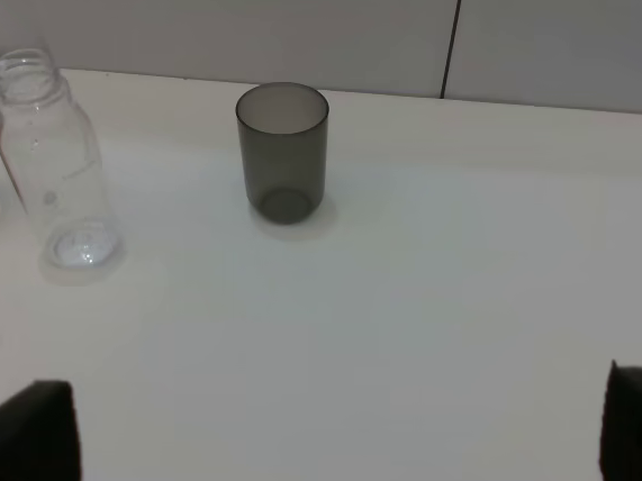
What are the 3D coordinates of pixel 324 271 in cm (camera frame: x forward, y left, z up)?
(54.8, -0.3, -2.5)

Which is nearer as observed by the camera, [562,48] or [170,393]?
[170,393]

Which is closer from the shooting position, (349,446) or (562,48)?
(349,446)

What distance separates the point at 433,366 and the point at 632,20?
1.368 ft

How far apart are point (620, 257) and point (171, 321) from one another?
36.4cm

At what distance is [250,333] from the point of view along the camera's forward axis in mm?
499

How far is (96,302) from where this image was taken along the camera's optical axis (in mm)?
516

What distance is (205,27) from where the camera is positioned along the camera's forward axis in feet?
2.40

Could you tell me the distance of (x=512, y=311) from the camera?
0.52 metres

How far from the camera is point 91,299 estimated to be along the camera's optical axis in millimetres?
517

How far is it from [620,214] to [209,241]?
36.0 cm

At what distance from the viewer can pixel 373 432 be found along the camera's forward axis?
441mm

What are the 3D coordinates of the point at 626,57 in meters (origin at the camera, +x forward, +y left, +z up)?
(0.694, -0.308, 0.184)

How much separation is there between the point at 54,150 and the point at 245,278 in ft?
0.56

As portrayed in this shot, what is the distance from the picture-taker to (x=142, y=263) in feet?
1.80

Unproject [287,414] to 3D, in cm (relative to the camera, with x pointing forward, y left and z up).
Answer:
(44.9, 2.2, -11.3)

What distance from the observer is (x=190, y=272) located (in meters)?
0.54

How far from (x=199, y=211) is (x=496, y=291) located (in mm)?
259

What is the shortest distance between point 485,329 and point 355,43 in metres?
0.36

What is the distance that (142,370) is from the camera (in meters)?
0.47

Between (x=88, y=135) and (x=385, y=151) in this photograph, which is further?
(x=385, y=151)
